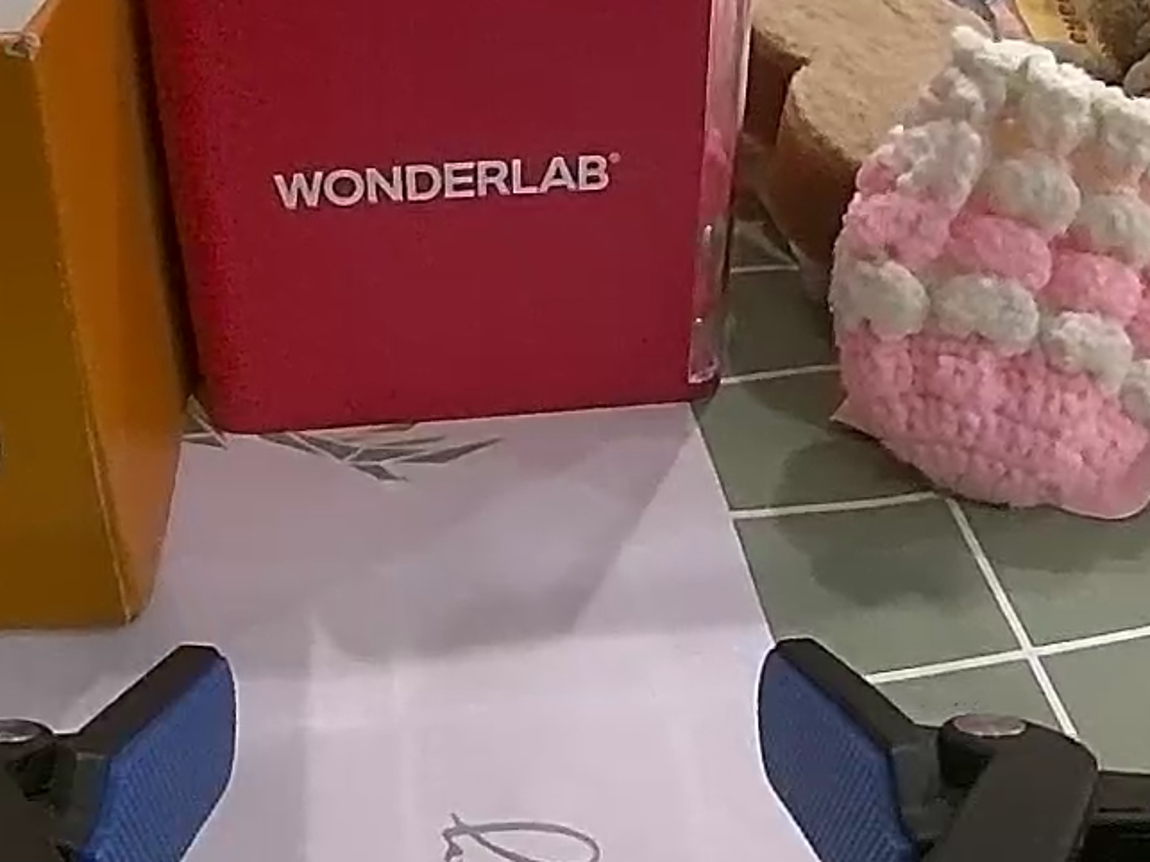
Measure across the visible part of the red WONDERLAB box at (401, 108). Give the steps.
Actual size: about 11.6 cm
Endpoints: (158, 127), (743, 83)
Size in the image = sqrt((743 - 158)^2 + (127 - 83)^2) = 587 px
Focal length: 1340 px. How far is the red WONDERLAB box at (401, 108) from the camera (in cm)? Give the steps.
Distance from the camera = focal length * actual size / size in the image = 1340 * 11.6 / 587 = 26.5 cm
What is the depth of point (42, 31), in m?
0.18
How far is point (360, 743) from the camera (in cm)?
22.4
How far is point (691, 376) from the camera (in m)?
0.30
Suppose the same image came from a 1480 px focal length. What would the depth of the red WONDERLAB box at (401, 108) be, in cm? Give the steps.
Distance from the camera = focal length * actual size / size in the image = 1480 * 11.6 / 587 = 29.2 cm
